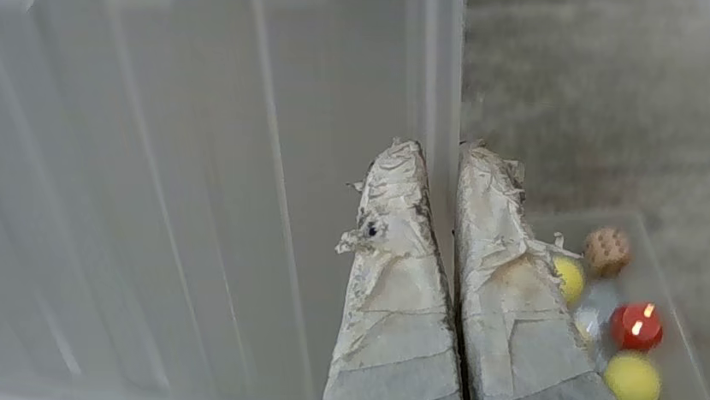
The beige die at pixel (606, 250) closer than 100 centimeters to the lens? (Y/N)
Y
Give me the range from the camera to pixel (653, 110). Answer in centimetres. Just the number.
91.8
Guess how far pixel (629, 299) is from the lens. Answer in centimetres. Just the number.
71.7
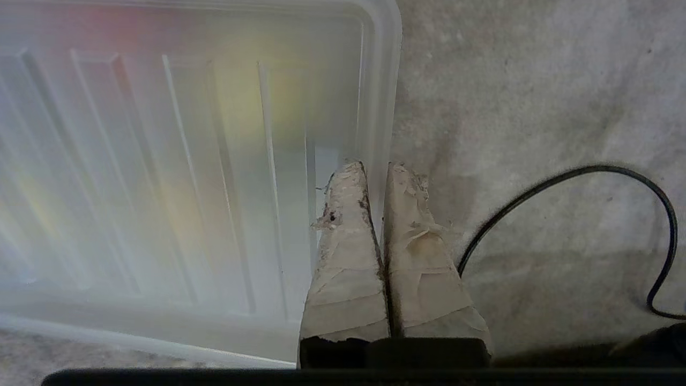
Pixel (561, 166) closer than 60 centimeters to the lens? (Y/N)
Y
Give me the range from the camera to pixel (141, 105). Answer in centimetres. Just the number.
27.2
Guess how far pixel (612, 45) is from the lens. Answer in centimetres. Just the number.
27.6
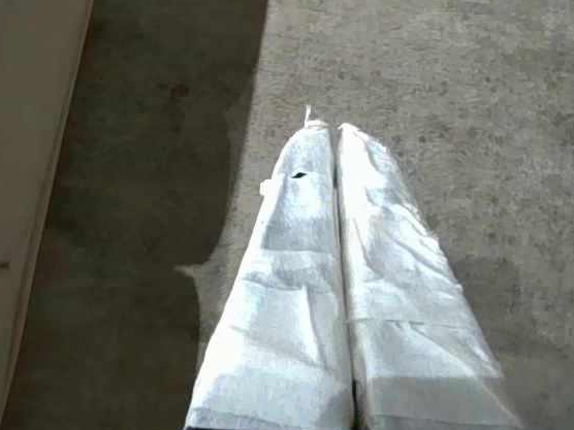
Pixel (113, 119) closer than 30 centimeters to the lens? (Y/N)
N
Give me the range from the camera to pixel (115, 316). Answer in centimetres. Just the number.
61.7
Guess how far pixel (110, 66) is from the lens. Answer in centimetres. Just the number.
64.3
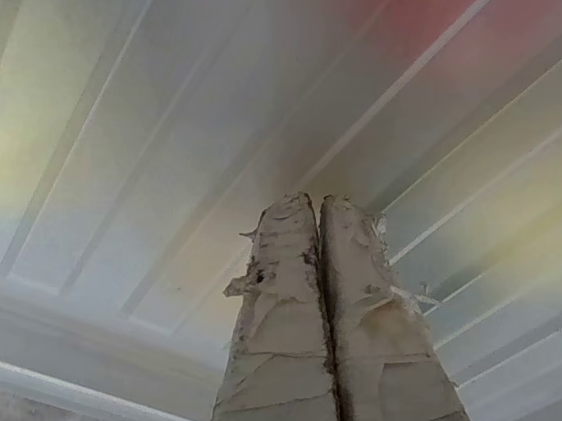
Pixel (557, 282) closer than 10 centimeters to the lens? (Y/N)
N
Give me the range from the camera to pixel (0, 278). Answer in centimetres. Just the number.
24.7
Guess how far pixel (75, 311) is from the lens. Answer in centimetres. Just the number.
24.9
